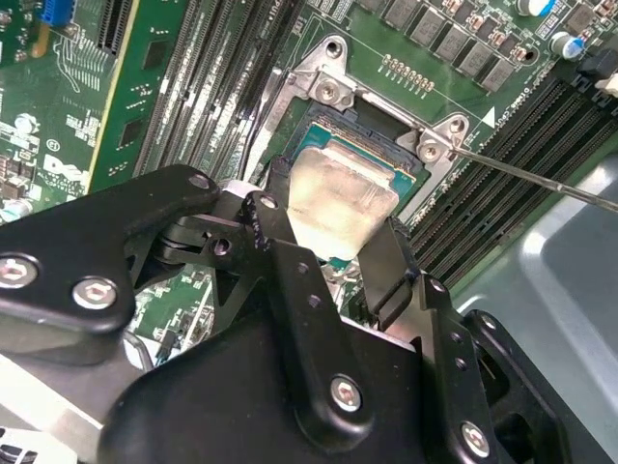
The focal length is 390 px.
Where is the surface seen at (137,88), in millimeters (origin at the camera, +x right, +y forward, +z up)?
(-55, 122, 46)

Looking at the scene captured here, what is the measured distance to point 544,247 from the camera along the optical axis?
0.17 metres

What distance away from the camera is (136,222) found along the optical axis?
8.0 centimetres

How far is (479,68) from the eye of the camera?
0.13 meters

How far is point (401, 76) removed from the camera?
0.453ft

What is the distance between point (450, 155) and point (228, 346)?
0.398 feet

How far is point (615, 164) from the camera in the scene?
15.4cm

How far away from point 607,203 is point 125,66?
0.441ft

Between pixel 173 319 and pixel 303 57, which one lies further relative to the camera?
pixel 173 319

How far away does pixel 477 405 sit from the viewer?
76mm

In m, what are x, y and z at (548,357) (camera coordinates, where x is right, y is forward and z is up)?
(0.093, 0.145, -0.049)

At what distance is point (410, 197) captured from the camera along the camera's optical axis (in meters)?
0.17

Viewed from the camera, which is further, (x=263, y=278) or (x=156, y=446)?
(x=263, y=278)

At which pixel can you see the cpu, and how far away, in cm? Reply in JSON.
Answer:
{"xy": [338, 197], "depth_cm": 14.4}

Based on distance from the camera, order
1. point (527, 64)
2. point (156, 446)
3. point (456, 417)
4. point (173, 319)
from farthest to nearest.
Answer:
point (173, 319), point (527, 64), point (456, 417), point (156, 446)

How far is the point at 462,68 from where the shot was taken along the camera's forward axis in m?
0.13

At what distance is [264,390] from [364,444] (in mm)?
19

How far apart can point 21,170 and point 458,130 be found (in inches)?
7.21
